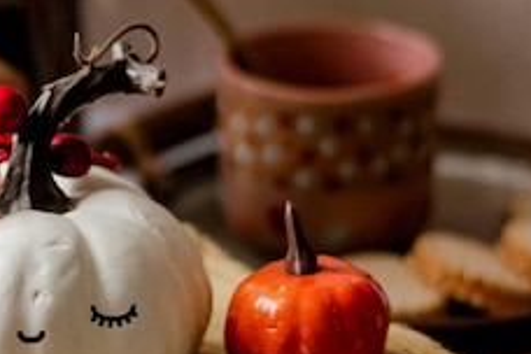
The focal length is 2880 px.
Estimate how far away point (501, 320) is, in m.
1.01
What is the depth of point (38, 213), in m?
0.84
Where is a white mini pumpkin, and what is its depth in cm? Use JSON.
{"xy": [19, 296], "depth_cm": 82.5}
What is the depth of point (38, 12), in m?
1.09
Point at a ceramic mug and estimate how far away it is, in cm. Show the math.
Location: (329, 133)
Edge pixels: (264, 248), (390, 24)
Apparent size = sqrt((390 - 264)^2 + (248 - 24)^2) = 257 px
Actual size ≈ 9.5 cm
Distance = focal length * actual size / apparent size = 2880 * 9.5 / 257 = 106.5 cm
